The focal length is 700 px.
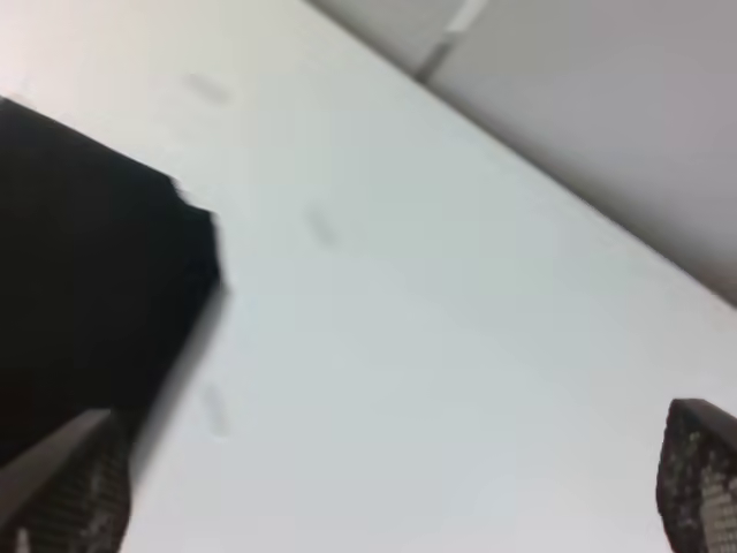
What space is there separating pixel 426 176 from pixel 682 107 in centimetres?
17.8

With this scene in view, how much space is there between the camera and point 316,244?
448 millimetres

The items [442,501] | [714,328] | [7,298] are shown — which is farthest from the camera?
[714,328]

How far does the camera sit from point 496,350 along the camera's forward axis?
46.5 cm

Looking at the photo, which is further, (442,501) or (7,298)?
(442,501)

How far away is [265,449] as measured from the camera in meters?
0.393

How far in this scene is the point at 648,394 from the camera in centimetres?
49.3

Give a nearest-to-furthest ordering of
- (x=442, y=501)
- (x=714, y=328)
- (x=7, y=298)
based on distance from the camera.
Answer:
(x=7, y=298), (x=442, y=501), (x=714, y=328)

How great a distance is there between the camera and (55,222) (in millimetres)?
369

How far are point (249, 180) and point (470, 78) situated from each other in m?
0.201

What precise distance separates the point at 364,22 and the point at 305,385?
0.283m

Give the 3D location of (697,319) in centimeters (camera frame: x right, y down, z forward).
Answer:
(24.5, 3.2, 53.2)

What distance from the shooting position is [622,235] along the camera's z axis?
53.6cm

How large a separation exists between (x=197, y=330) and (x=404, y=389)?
13.0 centimetres

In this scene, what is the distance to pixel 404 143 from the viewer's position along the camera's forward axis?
19.68 inches

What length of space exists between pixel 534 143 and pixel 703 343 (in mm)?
197

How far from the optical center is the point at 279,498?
1.269 ft

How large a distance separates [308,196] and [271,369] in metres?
0.119

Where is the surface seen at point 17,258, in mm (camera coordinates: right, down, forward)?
(-175, -9, 351)

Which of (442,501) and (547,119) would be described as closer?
(442,501)

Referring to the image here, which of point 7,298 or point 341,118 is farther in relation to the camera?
point 341,118

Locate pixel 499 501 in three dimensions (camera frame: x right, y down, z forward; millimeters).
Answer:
(78, 136, 429)

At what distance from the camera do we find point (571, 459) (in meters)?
0.456
